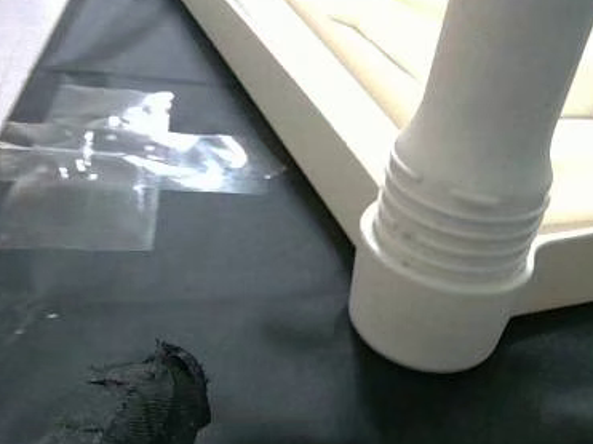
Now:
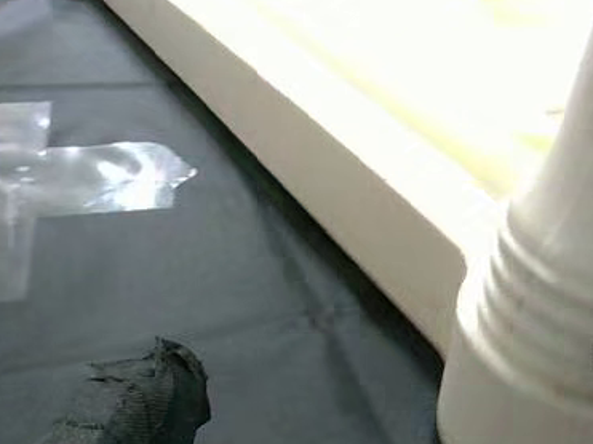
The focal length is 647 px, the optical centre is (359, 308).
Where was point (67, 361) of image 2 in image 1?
[182, 302]
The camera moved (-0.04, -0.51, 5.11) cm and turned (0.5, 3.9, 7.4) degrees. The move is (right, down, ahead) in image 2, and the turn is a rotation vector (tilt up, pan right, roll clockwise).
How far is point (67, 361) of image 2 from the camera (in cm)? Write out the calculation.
Match in image 1: (182, 302)
Lens distortion: small
Without the rotation = (182, 302) rotated by (-0.5, -3.9, -7.4) degrees = (135, 334)
Shift in x = 135 − 67 = 68 px
Pixels from centre = 135 − 359 = -224 px
Depth = (focal length × move right − pixels from centre × move ahead) / shift = (647 × (-0.04) − (-224) × 5.11) / 68 = (-25.88 − (-1144.64)) / 68 = 1118.76 / 68 = 16.5 cm
